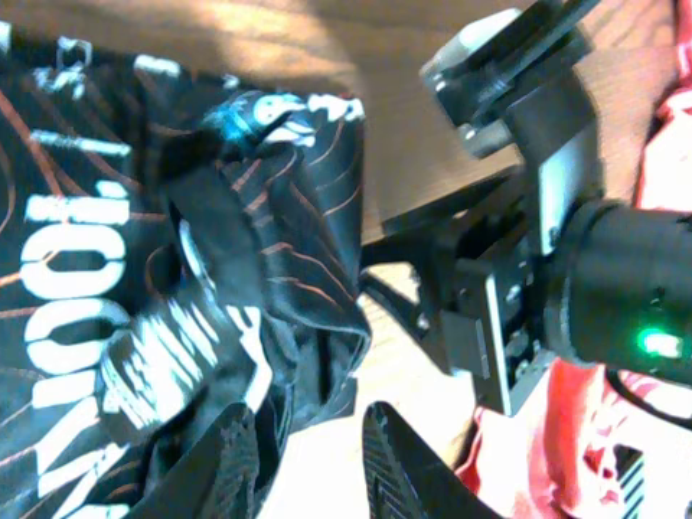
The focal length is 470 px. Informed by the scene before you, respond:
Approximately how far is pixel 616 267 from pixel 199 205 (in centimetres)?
13.5

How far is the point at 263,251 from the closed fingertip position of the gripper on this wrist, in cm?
7.4

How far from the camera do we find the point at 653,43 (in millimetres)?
463

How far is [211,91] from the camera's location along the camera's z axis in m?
0.19

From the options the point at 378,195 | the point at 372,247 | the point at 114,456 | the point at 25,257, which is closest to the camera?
the point at 25,257

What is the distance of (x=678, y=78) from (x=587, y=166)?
1.501 ft

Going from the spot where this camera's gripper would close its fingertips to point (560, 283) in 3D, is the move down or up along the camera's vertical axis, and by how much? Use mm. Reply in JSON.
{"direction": "up", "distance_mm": 26}

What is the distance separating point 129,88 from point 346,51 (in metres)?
0.12

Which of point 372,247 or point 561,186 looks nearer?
point 561,186

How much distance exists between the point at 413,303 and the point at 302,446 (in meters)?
0.10

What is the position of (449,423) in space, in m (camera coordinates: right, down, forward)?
(0.069, 0.111, 0.324)

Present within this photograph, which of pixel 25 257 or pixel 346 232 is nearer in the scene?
pixel 25 257

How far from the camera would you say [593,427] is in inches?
15.26

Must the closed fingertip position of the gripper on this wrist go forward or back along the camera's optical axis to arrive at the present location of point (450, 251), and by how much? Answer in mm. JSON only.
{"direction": "forward", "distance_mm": 65}

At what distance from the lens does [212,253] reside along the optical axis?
15.8 cm

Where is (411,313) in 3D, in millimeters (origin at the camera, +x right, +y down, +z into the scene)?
(28, 24, 207)

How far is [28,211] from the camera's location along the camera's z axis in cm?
14.4

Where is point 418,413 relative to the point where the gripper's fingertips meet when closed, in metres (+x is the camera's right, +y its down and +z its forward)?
(0.054, 0.064, 0.208)

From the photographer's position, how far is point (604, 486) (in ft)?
1.35

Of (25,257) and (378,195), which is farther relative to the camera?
(378,195)

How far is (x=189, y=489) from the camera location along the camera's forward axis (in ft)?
0.19

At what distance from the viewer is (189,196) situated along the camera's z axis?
0.16m

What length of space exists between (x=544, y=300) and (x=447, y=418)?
18.4 centimetres

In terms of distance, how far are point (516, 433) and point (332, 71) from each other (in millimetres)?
290

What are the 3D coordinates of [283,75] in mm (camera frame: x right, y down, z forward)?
(-30, -87, 219)

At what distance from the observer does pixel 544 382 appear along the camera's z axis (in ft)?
1.27

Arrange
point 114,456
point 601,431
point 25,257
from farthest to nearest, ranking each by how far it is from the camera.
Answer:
point 601,431
point 114,456
point 25,257
